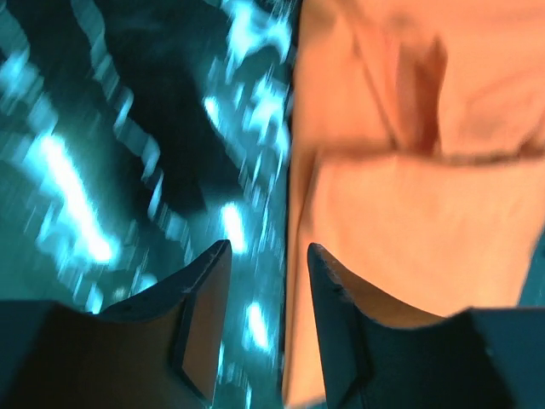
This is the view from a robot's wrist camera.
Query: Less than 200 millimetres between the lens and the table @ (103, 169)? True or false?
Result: True.
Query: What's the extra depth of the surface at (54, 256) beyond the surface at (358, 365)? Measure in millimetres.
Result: 80
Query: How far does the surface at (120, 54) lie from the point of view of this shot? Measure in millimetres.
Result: 127
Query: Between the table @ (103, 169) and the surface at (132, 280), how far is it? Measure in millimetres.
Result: 59
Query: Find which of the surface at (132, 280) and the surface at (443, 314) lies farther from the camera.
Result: surface at (443, 314)
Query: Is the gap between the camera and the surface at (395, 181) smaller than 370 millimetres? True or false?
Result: True.
